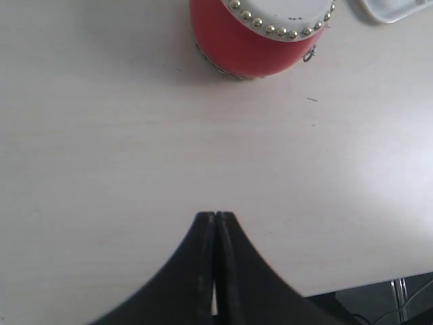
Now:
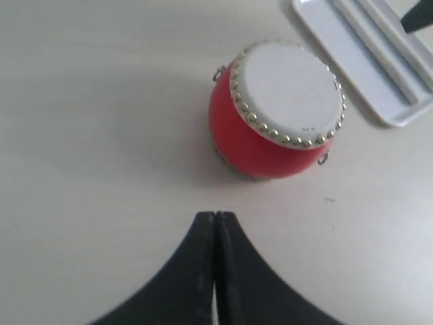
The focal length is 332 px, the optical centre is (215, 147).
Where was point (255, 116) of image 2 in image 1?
[239, 3]
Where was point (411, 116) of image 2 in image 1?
[401, 12]
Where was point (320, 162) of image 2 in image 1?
[306, 59]
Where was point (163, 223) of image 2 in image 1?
[145, 122]
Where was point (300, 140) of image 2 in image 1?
[285, 30]
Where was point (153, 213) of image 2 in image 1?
[135, 112]
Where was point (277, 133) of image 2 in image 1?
[261, 22]
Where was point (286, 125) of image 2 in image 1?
[271, 13]
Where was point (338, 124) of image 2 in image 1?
[327, 15]
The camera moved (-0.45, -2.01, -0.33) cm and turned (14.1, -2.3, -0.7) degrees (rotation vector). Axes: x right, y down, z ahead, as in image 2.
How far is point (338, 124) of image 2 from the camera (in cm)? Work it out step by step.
Same point in image 1: (327, 15)
Lens distortion: small
With the camera's turn undone = (327, 15) rotated by (-14.1, 2.3, 0.7) degrees = (336, 103)
Parallax in y = 103 − 124 = -21 px
Pixels from centre = 103 − 147 = -44 px
Depth = (focal length × move down − pixels from centre × move ahead) / parallax = (332 × (-2.01) − (-44) × (-0.33)) / (-21) = (-667.32 − 14.52) / (-21) = -681.84 / (-21) = 32.5 cm
